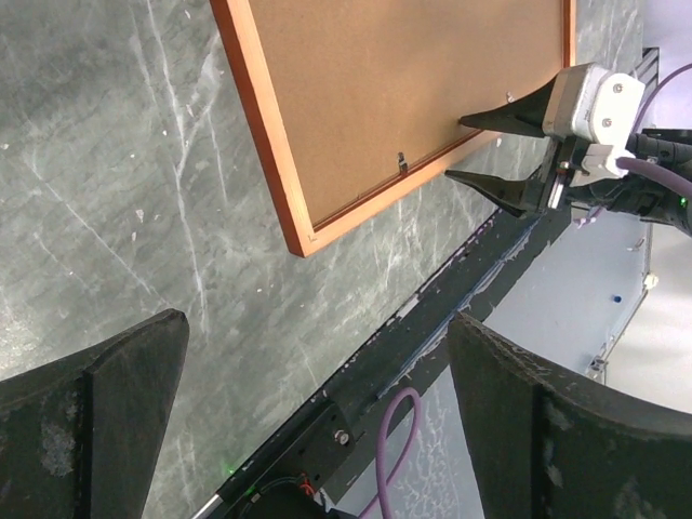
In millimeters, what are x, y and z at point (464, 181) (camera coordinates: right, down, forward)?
(106, -70, 421)

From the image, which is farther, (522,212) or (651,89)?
(651,89)

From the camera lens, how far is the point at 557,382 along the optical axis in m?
0.088

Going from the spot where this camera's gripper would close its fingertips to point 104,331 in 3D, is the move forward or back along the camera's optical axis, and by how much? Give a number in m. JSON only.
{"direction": "forward", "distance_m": 0.118}

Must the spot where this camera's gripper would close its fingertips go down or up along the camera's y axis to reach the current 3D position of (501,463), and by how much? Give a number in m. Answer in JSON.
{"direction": "down", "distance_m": 0.026}

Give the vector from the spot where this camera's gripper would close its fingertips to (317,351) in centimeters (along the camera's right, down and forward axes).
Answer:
(-1.4, 5.9, 24.3)

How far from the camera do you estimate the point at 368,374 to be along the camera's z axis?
442 millimetres

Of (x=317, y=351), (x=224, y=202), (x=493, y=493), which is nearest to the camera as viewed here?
(x=493, y=493)

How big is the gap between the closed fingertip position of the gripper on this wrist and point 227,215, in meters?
0.177

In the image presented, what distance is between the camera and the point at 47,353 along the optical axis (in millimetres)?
248

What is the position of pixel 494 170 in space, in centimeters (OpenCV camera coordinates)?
(16.4, -9.9, 52.0)

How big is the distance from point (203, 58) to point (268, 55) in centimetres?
4.0

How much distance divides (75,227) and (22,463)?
0.205m

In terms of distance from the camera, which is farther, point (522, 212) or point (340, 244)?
point (522, 212)

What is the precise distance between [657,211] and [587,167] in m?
0.113

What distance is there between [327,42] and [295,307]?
0.633 ft

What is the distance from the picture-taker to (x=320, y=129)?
1.080 ft

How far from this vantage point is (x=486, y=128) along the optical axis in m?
0.414

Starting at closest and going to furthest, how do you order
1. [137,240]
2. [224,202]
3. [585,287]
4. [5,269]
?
[5,269] → [137,240] → [224,202] → [585,287]

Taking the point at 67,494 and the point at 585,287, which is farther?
the point at 585,287

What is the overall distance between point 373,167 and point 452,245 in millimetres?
162

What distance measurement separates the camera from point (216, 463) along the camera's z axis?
345 mm

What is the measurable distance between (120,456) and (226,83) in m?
0.239

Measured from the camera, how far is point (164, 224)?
278mm

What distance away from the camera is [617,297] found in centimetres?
94.2

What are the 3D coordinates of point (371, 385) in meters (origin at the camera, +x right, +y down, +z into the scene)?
(0.024, 0.121, 0.448)

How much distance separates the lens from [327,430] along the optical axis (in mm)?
410
